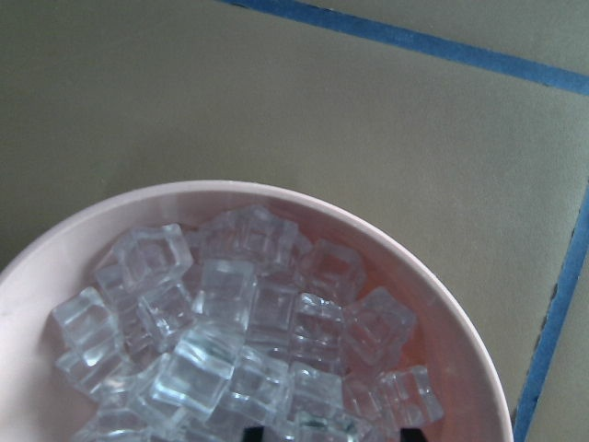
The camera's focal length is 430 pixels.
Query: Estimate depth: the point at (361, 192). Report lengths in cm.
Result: 24 centimeters
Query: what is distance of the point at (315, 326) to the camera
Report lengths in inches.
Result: 7 inches
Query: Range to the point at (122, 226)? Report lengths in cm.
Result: 17 centimeters
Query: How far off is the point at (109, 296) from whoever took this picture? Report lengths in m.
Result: 0.19 meters
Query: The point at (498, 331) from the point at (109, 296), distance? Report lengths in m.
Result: 0.20 meters
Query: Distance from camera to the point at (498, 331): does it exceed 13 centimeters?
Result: yep
